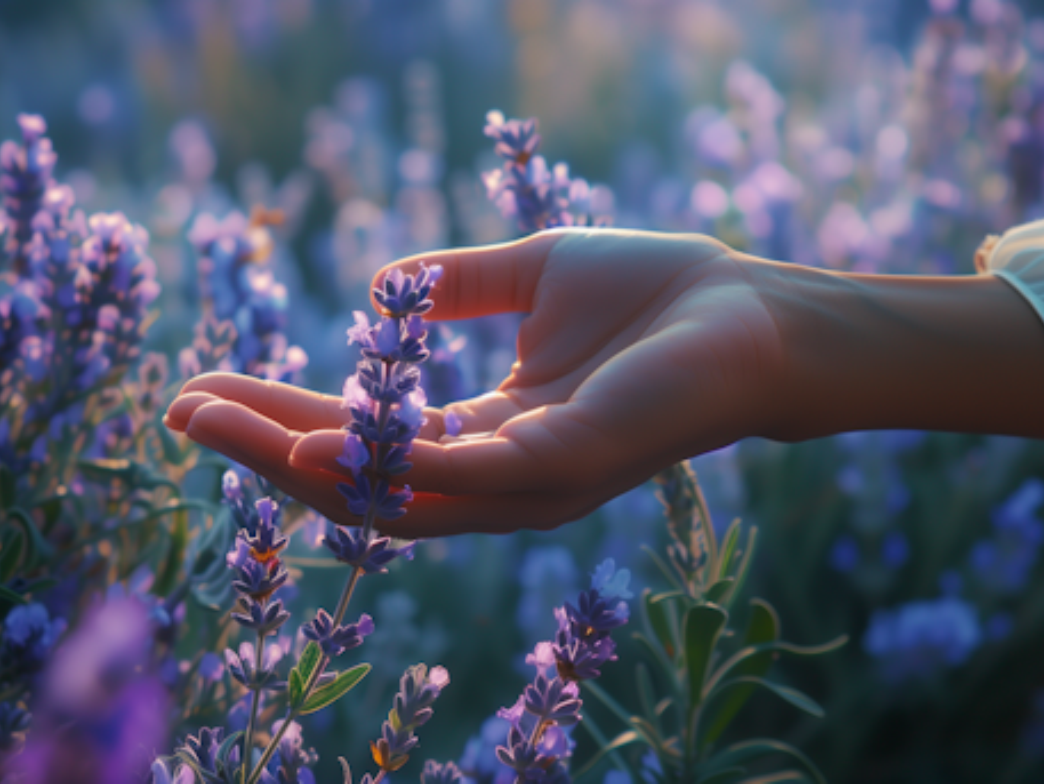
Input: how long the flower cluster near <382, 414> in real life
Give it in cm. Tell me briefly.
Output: Maybe 8.3 cm.
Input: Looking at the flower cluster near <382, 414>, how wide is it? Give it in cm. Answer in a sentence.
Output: That'd be about 2.2 cm.
